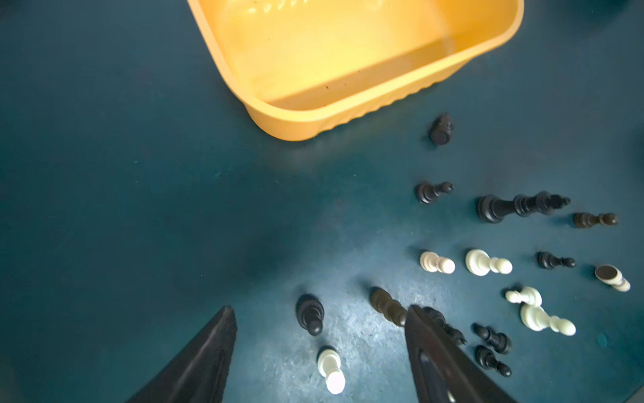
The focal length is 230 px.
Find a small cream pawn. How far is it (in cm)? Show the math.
Position in the image: (434, 263)
Edge pixels: (420, 259), (454, 268)
Apparent size = sqrt((454 - 420)^2 + (268 - 259)^2) = 35 px
Real size ≈ 2.7 cm
Depth = focal length * real size / apparent size = 230 * 2.7 / 35 = 17.7 cm
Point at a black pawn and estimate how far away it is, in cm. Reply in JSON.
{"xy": [484, 354], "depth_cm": 18.8}
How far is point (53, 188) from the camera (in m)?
0.162
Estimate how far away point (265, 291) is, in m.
0.173
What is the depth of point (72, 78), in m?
0.175
